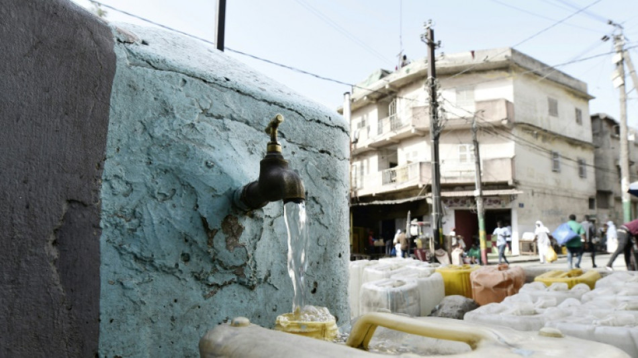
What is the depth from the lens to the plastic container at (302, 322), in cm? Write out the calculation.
Opposite edges: (275, 319), (338, 332)
Physical span parallel to the image plane: about 22.6 cm
Span in the image = sqrt((338 - 275)^2 + (332 - 319)^2) = 64 px
Focal length: about 420 px
Depth = focal length * physical span / span in the image = 420 * 22.6 / 64 = 148.3 cm
